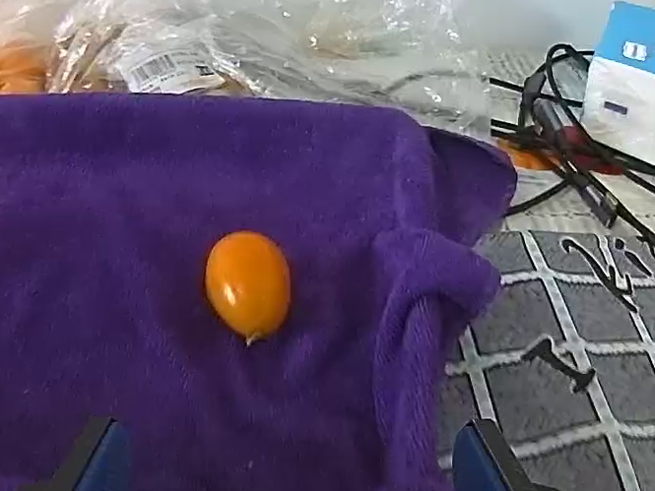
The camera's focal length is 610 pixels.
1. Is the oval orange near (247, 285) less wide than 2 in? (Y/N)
Y
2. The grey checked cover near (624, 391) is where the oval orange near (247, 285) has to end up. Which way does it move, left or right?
Right
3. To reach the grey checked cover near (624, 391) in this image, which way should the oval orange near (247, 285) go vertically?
Down
